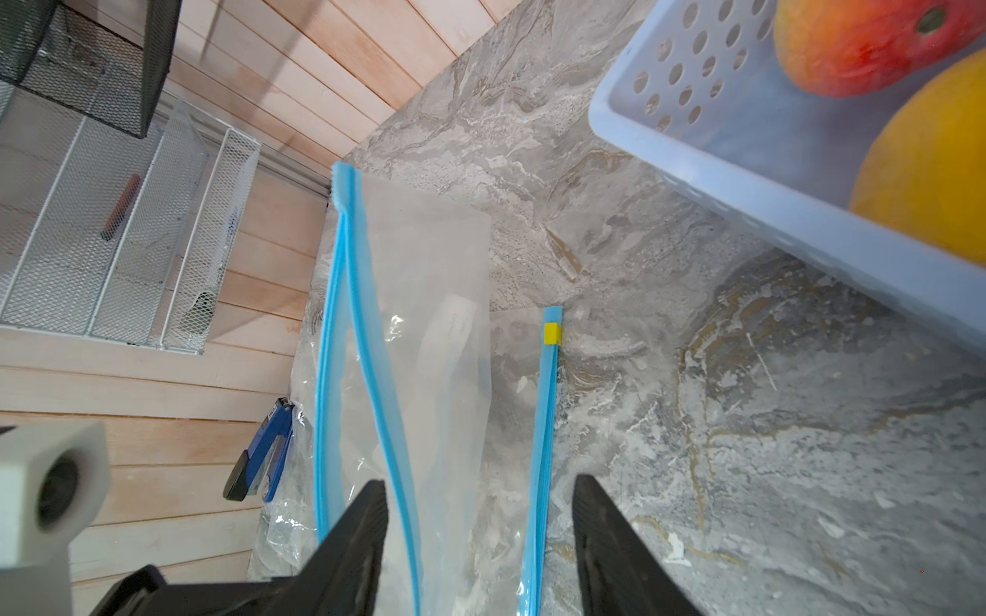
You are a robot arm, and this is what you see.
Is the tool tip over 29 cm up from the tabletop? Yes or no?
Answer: no
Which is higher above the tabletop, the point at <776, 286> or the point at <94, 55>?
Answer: the point at <94, 55>
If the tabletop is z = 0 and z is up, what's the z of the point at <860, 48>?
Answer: 4.2 cm
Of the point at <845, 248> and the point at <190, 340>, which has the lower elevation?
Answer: the point at <845, 248>
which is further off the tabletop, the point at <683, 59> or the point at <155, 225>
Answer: the point at <155, 225>
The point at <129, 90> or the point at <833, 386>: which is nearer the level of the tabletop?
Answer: the point at <833, 386>
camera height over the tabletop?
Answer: 21.1 cm
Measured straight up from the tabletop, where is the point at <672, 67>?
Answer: 5.6 cm
